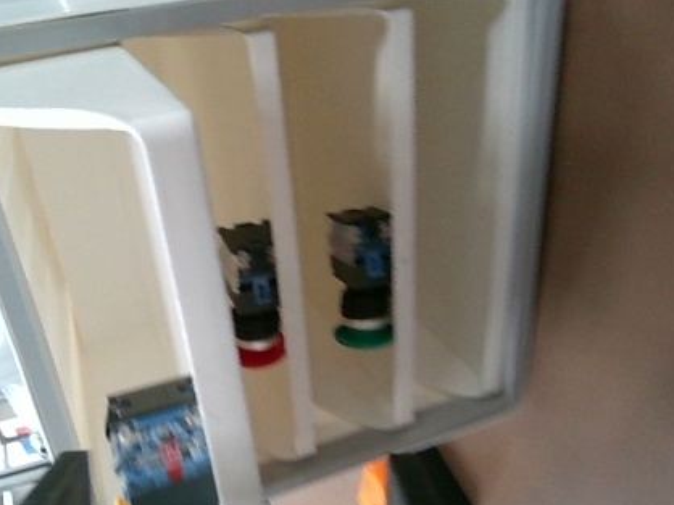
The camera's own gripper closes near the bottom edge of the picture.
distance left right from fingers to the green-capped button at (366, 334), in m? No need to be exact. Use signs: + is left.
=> -0.06
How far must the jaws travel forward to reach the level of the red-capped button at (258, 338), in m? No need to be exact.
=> 0.18
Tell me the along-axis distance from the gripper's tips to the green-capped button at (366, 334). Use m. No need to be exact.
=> 0.20
